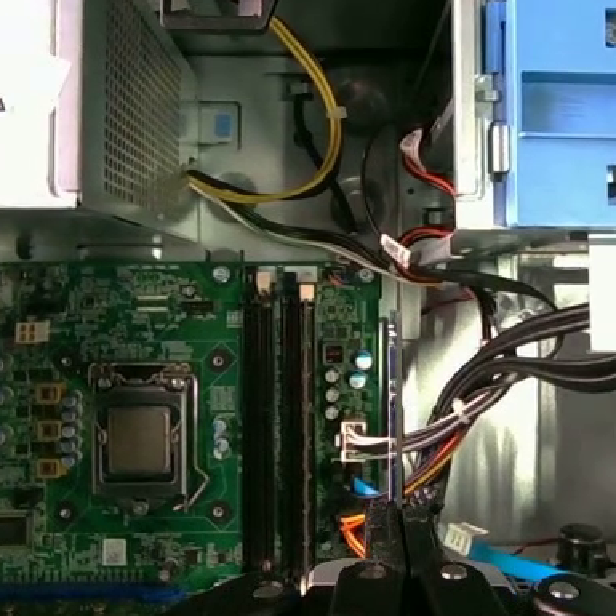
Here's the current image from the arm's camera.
Q: What depth would a depth sensor at the camera report for the CPU socket at (148,399) in centimetres? Just the number.
A: 31.0
Q: What depth would a depth sensor at the camera report for the green motherboard at (98,423) in centimetres? Just the number.
A: 30.8
Q: What is the length of the CPU socket at (148,399) at its widest or tallest, whichever is longer in centimetres? Just the number.
A: 6.6
